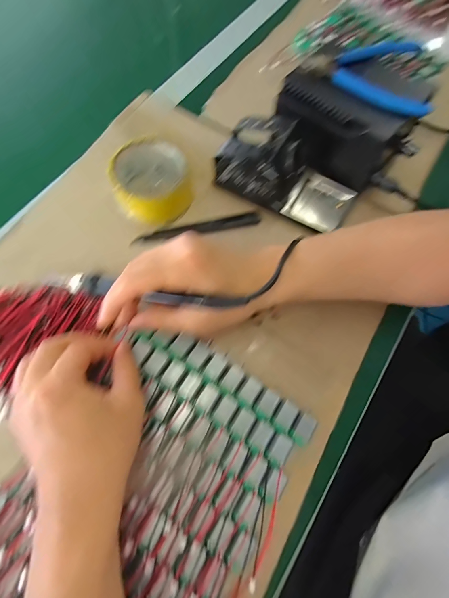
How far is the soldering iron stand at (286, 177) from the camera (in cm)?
34.8
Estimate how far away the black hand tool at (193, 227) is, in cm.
35.8
